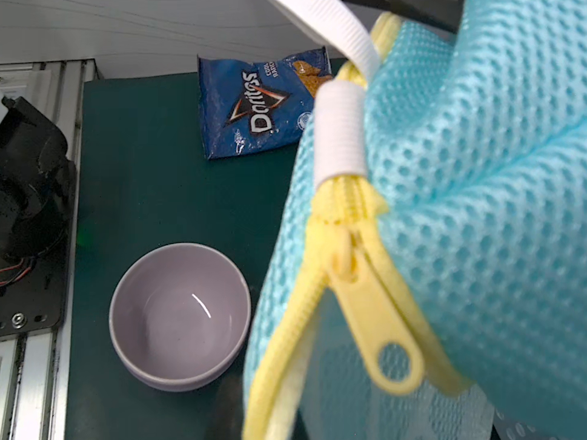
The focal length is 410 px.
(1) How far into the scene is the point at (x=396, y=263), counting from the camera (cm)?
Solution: 7.0
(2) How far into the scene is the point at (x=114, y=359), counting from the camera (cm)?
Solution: 37.9
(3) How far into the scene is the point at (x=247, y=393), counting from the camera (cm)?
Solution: 7.2
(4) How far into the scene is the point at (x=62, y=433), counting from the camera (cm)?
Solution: 33.9
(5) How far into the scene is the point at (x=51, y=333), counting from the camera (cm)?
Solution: 37.8
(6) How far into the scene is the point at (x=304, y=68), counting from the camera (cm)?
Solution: 60.9
